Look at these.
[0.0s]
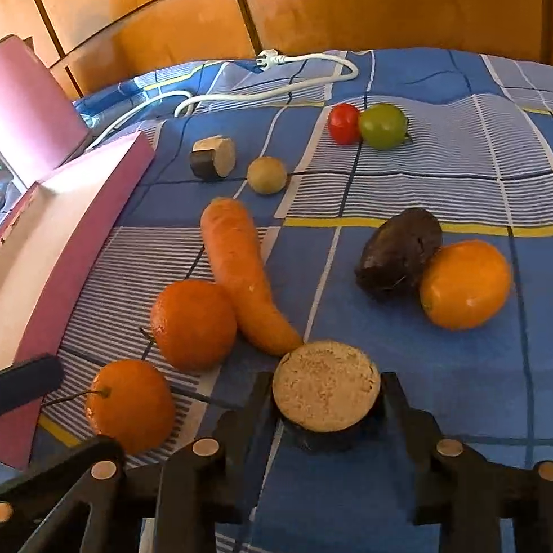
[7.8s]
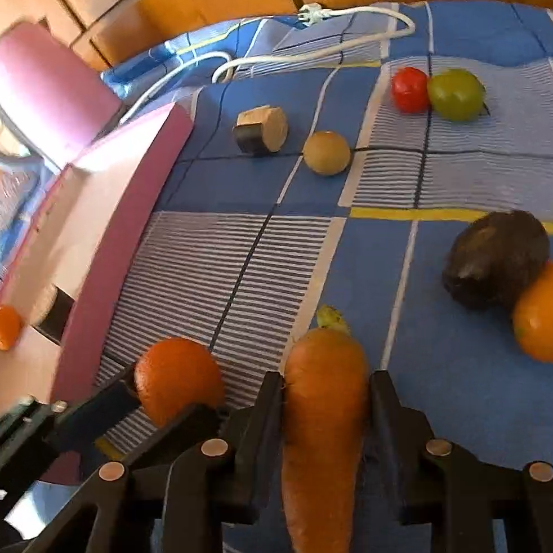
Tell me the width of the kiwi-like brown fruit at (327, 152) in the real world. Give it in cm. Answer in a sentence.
Measured across, the kiwi-like brown fruit at (327, 152) comes to 2.7 centimeters.
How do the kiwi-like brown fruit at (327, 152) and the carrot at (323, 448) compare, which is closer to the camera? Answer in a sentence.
Of the kiwi-like brown fruit at (327, 152) and the carrot at (323, 448), the lower depth value goes to the carrot.
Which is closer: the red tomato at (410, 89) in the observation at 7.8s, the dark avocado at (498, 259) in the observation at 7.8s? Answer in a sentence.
Comparing how far the red tomato at (410, 89) in the observation at 7.8s and the dark avocado at (498, 259) in the observation at 7.8s are from the camera, the nearer is the dark avocado.
